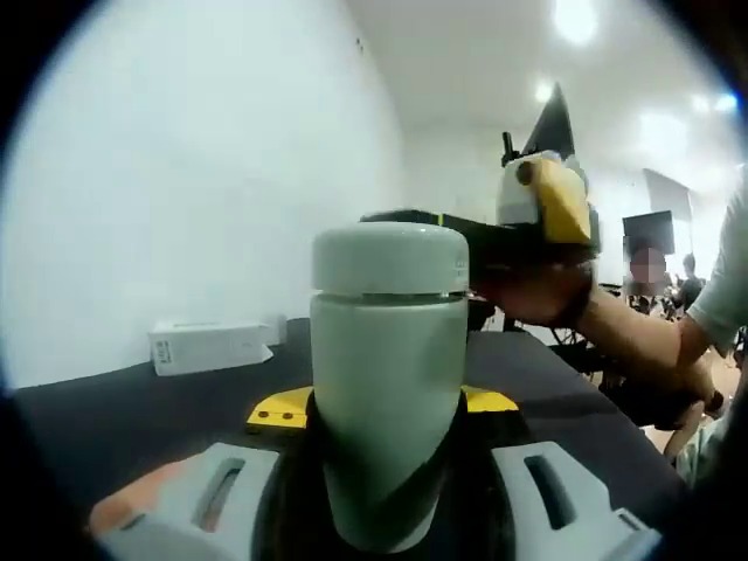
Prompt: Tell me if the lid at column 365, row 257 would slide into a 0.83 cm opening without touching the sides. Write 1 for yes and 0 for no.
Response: 0

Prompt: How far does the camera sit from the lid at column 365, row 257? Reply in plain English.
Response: The distance between the lens and the lid at column 365, row 257 is 6.7 cm.

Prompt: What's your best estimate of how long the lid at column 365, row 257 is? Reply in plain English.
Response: At full length, the lid at column 365, row 257 measures close to 5.0 cm.

